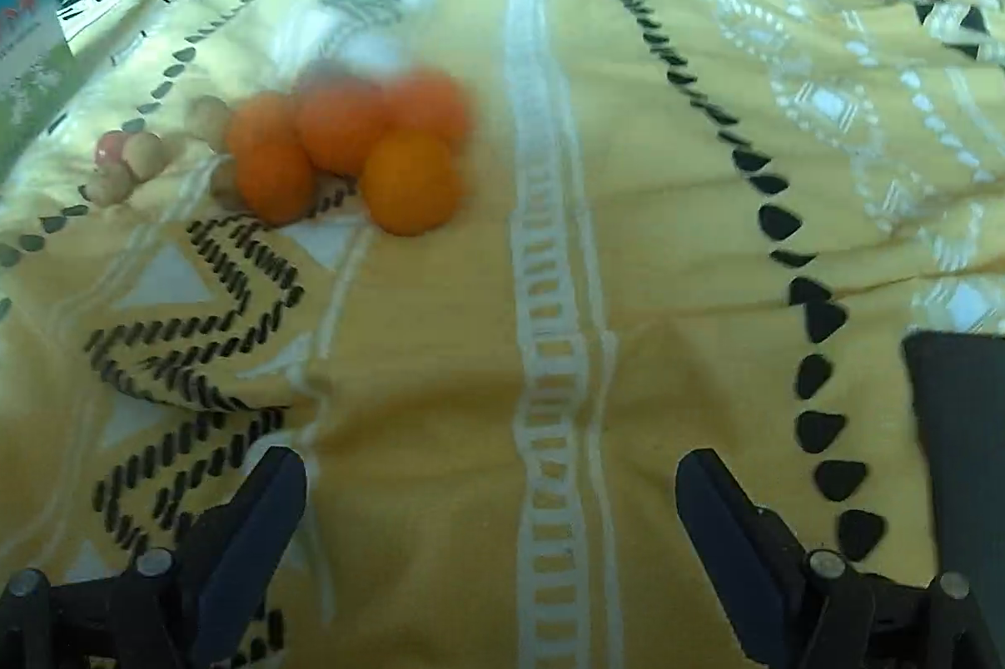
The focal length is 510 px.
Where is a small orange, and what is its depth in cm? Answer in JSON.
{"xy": [409, 181], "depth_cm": 17.2}
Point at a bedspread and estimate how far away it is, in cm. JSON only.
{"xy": [738, 91], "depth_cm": 22.8}
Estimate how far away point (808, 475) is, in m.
0.117
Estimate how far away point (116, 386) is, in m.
0.126
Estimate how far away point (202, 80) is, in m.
0.259
